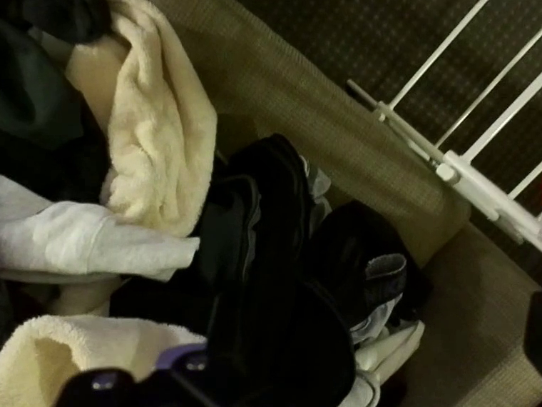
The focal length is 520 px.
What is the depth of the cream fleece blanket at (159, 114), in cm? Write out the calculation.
Physical span ~ 12.3 cm
Opposite edges: (105, 130), (209, 100)
Apparent span = sqrt((209 - 105)**2 + (130 - 100)**2) = 108 px
Distance = focal length * physical span / apparent span = 520 * 12.3 / 108 = 59.2 cm
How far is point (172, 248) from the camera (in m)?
0.471
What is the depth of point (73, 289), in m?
0.474
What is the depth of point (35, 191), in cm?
51.4
